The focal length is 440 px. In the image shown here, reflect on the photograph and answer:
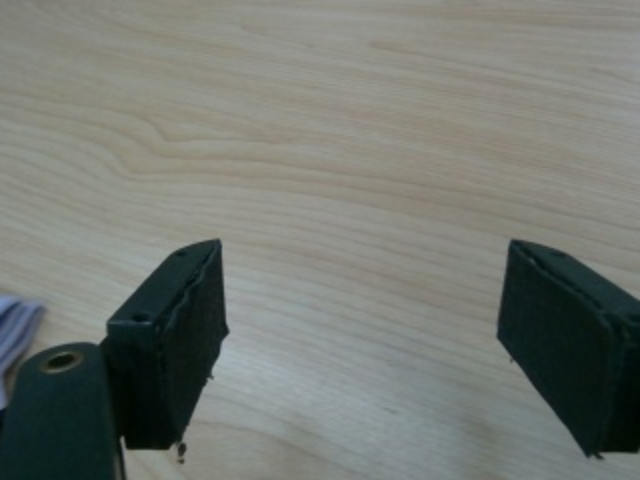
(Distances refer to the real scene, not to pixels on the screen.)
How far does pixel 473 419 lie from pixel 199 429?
0.082 m

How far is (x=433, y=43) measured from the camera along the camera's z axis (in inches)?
9.55

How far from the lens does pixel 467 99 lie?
210 millimetres

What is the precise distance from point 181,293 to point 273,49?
22.3 centimetres

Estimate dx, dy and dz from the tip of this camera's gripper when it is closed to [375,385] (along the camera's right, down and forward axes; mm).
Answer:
(7, 39, 22)

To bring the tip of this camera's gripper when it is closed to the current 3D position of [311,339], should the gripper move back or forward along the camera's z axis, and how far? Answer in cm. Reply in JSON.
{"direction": "forward", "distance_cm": 3.4}

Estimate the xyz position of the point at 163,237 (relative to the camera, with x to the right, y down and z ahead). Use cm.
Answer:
(-6.6, -0.1, 18.3)

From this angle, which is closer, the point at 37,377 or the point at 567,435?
the point at 37,377

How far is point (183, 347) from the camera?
0.074 m

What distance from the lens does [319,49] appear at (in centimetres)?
25.5

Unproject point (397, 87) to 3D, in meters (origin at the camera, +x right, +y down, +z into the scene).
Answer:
(0.040, -0.079, 0.223)

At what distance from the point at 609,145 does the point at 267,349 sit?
16.3 cm

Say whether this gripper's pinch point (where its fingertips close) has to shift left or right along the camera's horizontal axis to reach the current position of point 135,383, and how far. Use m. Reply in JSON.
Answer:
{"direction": "left", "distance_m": 0.038}

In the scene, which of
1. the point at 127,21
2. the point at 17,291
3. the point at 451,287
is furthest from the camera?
the point at 127,21

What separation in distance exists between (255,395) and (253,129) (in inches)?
5.21

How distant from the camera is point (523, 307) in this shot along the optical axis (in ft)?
0.294

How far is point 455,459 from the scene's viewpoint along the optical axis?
11.9 cm

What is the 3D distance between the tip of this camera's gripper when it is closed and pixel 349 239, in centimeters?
5.8

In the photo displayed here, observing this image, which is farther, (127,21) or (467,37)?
(127,21)

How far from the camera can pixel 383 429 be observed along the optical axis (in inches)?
4.99

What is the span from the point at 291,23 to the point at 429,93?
4.52 inches

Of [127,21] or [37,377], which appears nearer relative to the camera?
[37,377]

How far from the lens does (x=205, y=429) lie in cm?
13.4

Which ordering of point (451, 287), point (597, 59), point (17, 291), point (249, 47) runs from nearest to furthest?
point (451, 287) → point (17, 291) → point (597, 59) → point (249, 47)

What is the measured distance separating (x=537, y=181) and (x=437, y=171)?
40 millimetres

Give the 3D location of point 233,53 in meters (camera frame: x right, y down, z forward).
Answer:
(-0.053, -0.114, 0.265)

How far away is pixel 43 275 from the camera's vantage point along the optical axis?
180mm
